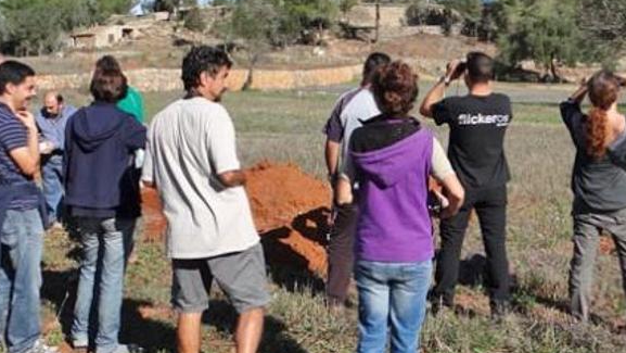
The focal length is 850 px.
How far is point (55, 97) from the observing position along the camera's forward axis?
8077 millimetres

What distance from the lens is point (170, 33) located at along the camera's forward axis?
257ft

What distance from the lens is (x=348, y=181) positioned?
4113 millimetres

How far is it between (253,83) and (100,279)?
146 feet

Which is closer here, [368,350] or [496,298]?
[368,350]

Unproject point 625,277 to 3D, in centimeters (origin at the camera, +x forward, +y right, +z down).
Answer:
(570, 211, 68)

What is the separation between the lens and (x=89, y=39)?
238 feet

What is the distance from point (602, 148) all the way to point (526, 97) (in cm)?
3948

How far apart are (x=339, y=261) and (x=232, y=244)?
1932 mm

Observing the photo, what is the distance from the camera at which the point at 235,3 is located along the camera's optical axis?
201 feet

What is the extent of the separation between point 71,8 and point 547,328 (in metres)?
76.7

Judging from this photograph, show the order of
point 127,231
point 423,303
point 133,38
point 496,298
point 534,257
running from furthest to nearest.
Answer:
point 133,38
point 534,257
point 496,298
point 127,231
point 423,303

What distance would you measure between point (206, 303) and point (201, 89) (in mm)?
1135

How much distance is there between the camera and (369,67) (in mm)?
5653

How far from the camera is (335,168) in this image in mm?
5887

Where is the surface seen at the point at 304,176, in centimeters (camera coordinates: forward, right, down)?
(985, -10, 0)

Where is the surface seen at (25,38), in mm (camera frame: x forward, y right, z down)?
(67462, -22897, -10972)

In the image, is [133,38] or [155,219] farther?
[133,38]

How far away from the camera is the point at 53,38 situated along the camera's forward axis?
67961 mm

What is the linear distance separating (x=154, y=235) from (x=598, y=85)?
4.99 meters

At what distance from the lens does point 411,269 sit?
12.9 feet

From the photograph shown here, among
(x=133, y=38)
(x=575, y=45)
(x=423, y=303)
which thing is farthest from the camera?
(x=133, y=38)

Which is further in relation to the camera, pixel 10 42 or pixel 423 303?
pixel 10 42
